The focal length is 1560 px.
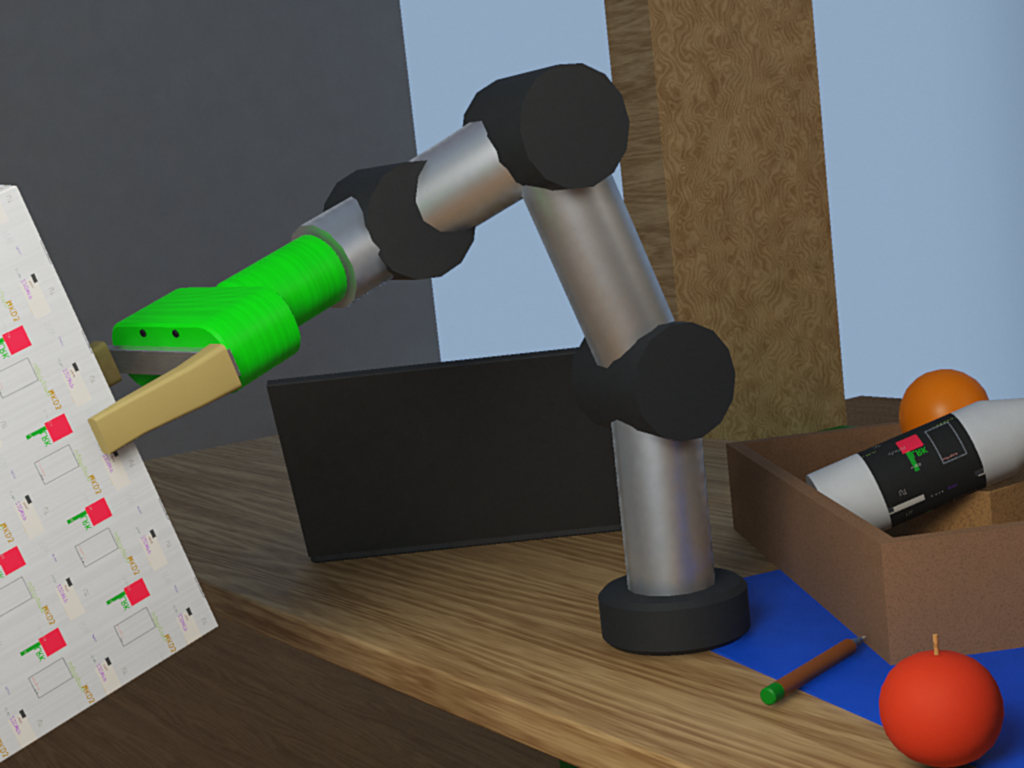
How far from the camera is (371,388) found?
1273 mm

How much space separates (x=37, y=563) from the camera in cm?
81.9

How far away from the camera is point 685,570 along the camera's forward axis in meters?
1.018

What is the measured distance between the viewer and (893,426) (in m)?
1.329

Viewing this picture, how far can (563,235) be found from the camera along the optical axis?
976 millimetres

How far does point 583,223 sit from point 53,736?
296.6 cm

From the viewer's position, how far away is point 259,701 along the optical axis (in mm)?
3667

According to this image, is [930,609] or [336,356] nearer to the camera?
[930,609]

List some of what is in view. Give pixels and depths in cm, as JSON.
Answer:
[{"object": "laptop", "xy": [444, 456], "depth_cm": 132.2}]

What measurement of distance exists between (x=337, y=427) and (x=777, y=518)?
1.214 ft

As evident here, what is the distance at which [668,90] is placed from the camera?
233.0 cm

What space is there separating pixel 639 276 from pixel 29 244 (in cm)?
37.9

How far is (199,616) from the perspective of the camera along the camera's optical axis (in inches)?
34.52

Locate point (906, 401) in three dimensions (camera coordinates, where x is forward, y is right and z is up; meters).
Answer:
(1.247, 0.315, -0.014)

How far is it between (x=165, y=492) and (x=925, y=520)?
0.974m

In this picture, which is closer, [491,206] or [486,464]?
[491,206]

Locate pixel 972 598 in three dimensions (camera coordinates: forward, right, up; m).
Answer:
(0.942, 0.278, -0.129)

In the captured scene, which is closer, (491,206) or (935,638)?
(935,638)
